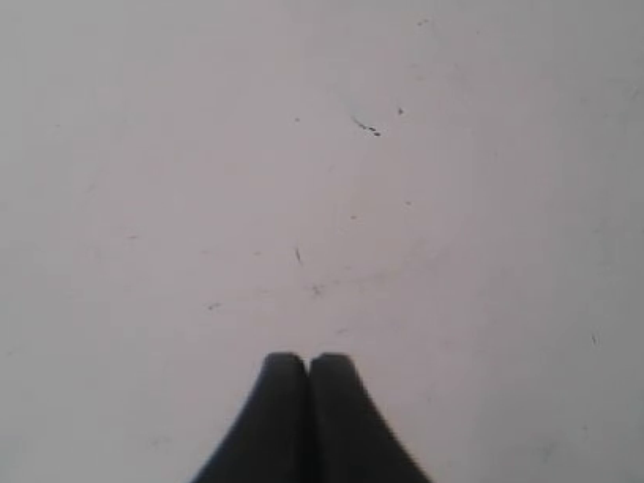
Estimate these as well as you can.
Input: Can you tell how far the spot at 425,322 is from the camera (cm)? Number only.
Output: 26.8
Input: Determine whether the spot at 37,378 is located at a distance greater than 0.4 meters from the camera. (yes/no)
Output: no
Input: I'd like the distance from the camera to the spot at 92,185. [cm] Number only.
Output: 31.5
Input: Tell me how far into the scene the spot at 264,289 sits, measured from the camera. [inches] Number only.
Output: 11.0
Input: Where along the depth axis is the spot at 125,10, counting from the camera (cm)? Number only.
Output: 39.4
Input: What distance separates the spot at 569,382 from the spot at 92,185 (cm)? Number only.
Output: 19.5
